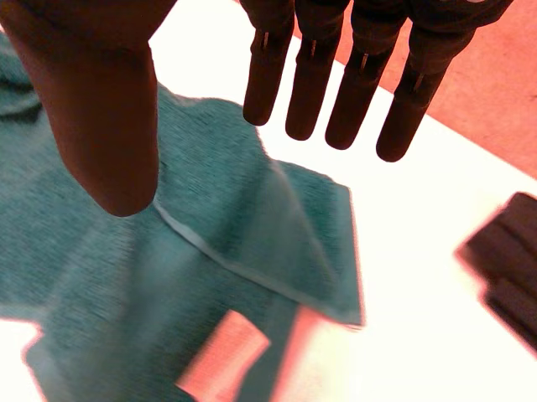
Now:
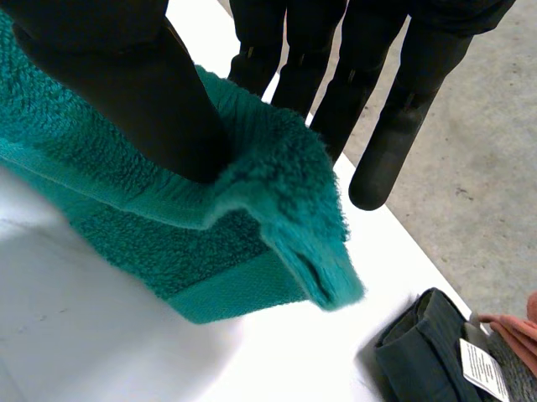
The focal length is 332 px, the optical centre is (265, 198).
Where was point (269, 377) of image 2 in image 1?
[392, 269]
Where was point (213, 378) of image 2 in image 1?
[358, 272]
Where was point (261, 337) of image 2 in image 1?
[379, 249]
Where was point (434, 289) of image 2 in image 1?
[518, 193]
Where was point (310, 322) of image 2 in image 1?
[410, 236]
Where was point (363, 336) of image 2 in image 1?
[456, 239]
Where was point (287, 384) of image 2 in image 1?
[404, 272]
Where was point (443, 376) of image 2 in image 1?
[520, 246]
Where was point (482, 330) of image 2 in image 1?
out of view
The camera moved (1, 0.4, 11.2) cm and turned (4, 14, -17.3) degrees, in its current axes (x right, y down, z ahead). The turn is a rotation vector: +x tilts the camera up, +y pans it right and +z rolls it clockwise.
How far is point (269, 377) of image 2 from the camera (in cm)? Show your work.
In image 1: (392, 269)
Lens distortion: small
With the camera's turn undone = (392, 269) rotated by (-4, -14, 17.3) degrees = (279, 311)
Parallax in y = 311 - 377 = -66 px
Pixels from centre = 311 - 198 = 113 px
Depth = (focal length * move down - pixels from centre * move ahead) / parallax = (332 * 0.4 - 113 * 11.2) / (-66) = (132.8 - 1265.6) / (-66) = -1132.8 / (-66) = 17.2 cm
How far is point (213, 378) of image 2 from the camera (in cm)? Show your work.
In image 1: (358, 272)
Lens distortion: small
With the camera's turn undone = (358, 272) rotated by (-4, -14, 17.3) degrees = (248, 306)
Parallax in y = 306 - 378 = -72 px
Pixels from centre = 306 - 198 = 108 px
Depth = (focal length * move down - pixels from centre * move ahead) / parallax = (332 * 0.4 - 108 * 11.2) / (-72) = (132.8 - 1209.6) / (-72) = -1076.8 / (-72) = 15.0 cm
